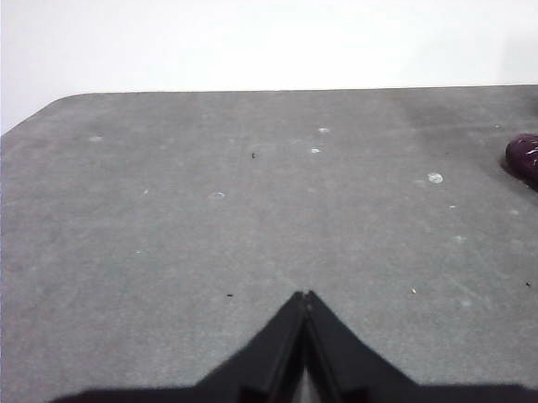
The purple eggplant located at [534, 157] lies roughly 39.4 centimetres from the fingertips.
